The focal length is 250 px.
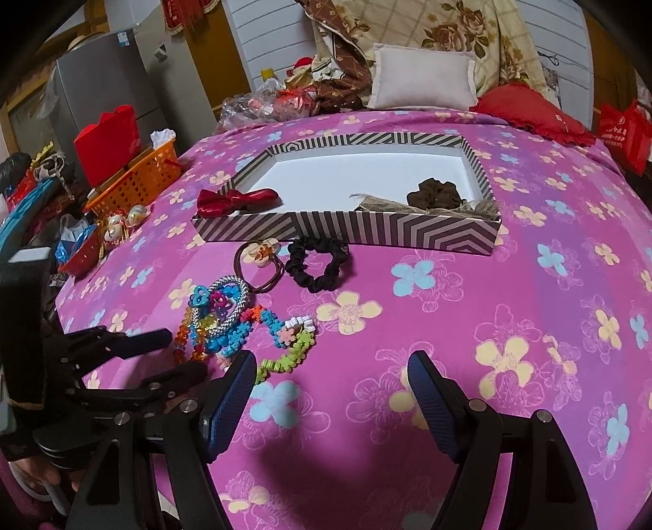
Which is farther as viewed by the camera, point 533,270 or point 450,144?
point 450,144

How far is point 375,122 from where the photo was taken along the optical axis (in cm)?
43.5

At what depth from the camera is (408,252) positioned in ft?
0.68

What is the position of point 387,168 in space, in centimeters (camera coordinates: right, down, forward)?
(8.2, -16.6, 31.1)

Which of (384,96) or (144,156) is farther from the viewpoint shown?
(384,96)

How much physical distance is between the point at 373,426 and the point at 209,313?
0.499ft

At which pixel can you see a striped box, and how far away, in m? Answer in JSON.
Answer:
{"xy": [391, 235], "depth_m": 0.204}

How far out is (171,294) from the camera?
246 millimetres

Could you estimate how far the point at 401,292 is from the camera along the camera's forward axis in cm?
18.4

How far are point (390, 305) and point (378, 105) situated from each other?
0.89 meters

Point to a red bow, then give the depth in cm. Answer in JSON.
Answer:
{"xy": [232, 202], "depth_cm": 27.7}

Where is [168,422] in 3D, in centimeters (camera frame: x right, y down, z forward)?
(-5.1, 4.3, 6.1)

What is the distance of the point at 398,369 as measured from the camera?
0.484ft

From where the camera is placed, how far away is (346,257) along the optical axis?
185mm

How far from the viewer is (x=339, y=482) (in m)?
0.11

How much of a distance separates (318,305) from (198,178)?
52.9 cm

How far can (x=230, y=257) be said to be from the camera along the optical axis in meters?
0.26

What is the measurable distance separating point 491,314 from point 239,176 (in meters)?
0.36

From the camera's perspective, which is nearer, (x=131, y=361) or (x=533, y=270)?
(x=533, y=270)

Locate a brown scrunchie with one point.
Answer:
(436,194)

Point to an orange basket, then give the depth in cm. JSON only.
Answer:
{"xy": [139, 184], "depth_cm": 47.2}
